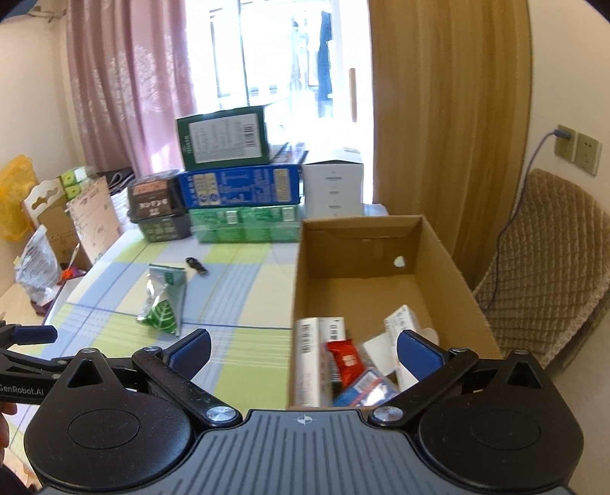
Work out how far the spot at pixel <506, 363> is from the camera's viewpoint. It's 0.07m away.
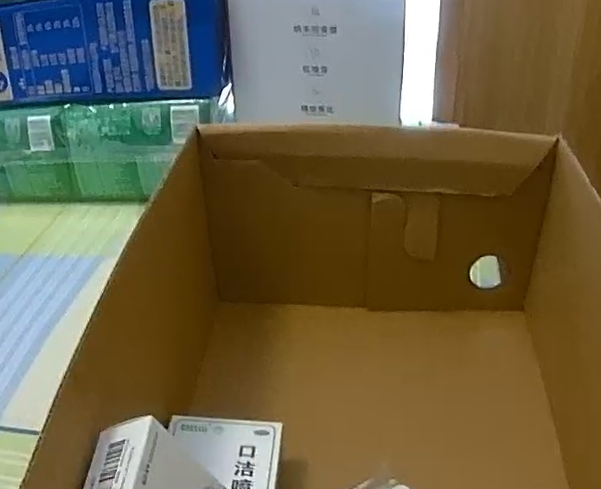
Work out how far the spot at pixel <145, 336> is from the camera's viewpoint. It's 0.28m away.
